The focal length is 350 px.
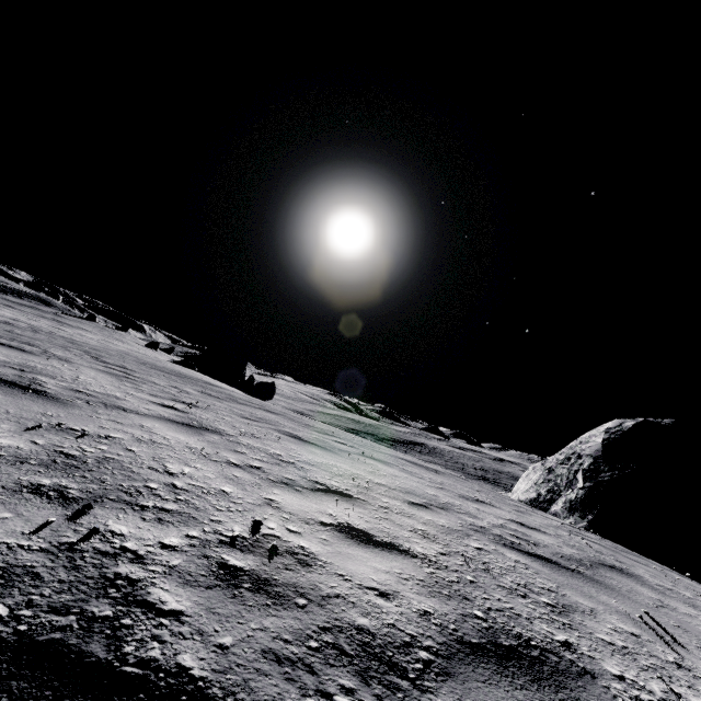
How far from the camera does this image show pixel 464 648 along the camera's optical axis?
1611 mm

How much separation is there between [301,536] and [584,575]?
10.9ft

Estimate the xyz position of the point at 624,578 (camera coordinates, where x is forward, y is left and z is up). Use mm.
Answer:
(4176, -3269, -2721)

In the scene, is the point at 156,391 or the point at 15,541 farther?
the point at 156,391

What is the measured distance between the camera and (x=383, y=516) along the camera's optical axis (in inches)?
132

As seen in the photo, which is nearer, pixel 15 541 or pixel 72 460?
pixel 15 541

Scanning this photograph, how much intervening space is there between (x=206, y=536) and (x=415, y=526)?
85.9 inches

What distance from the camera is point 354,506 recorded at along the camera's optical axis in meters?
3.35

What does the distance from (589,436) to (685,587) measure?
7.69 metres

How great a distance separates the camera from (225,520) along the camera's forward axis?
82.7 inches

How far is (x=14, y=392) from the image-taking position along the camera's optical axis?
3447mm

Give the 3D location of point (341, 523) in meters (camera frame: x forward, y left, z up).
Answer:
(2.75, 0.07, -1.35)

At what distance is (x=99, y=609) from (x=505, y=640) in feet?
6.15

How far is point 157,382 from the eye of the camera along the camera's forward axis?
333 inches

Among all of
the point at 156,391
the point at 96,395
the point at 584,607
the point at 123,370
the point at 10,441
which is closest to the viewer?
the point at 10,441

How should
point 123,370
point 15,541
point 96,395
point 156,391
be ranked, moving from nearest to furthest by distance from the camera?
point 15,541, point 96,395, point 156,391, point 123,370

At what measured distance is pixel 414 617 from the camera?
1728 millimetres

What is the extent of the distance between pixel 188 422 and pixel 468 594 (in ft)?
13.0

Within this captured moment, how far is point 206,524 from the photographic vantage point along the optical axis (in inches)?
77.9

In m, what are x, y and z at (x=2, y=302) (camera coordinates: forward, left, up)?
(31.47, 31.22, 4.28)

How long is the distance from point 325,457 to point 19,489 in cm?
422

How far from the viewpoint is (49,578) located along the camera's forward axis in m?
1.22
